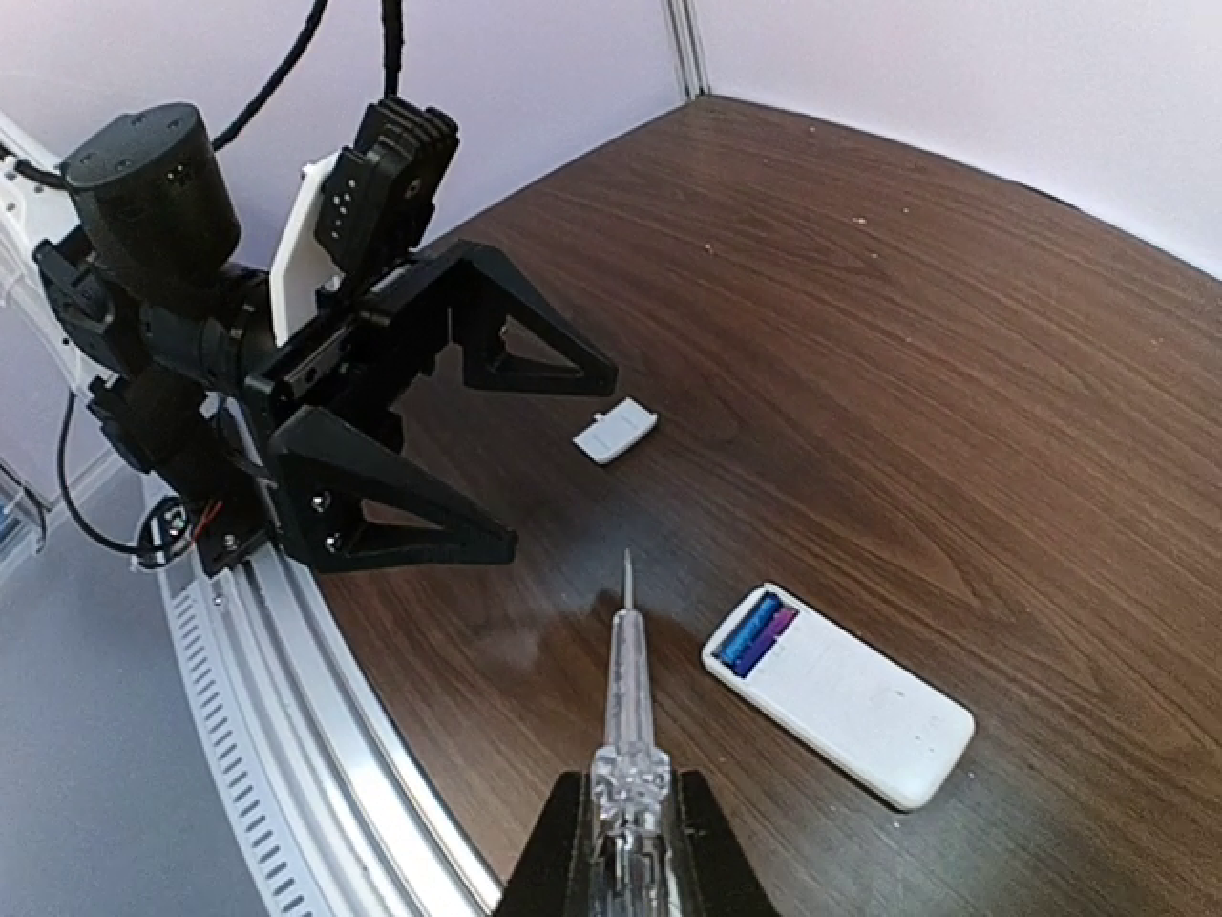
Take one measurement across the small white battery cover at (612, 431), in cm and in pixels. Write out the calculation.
True size ≈ 4.9 cm
Edge pixels: (586, 454), (642, 407)
Apparent size = √((642 − 586)² + (454 − 407)²) = 73 px
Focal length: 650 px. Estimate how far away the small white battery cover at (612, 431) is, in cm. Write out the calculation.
Distance from the camera = focal length × true size / apparent size = 650 × 4.9 / 73 = 43.6 cm
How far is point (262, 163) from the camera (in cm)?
54.5
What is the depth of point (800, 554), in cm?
34.2
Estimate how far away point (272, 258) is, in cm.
60.3
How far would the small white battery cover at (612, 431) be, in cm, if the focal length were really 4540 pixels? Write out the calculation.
Distance from the camera = focal length × true size / apparent size = 4540 × 4.9 / 73 = 304.7 cm
